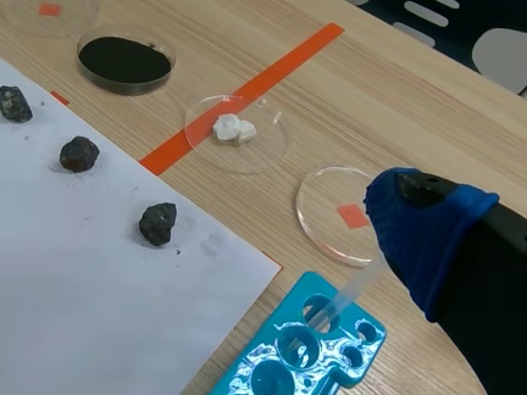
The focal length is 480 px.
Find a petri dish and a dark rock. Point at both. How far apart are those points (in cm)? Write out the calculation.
Petri dish: at (255, 156), depth ≈ 39.9 cm
Dark rock: at (155, 226), depth ≈ 31.8 cm
Gap in the image plane ≈ 8.7 cm
Depth gap = 39.9 - 31.8 = 8.1 cm
Straight-line distance = √(gap in the image plane² + depth gap²) = √(8.7² + 8.1²) = 11.9 cm
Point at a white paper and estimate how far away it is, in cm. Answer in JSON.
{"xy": [71, 332], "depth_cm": 27.8}
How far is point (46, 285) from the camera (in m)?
0.293
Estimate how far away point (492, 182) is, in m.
0.437
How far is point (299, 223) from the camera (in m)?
0.363
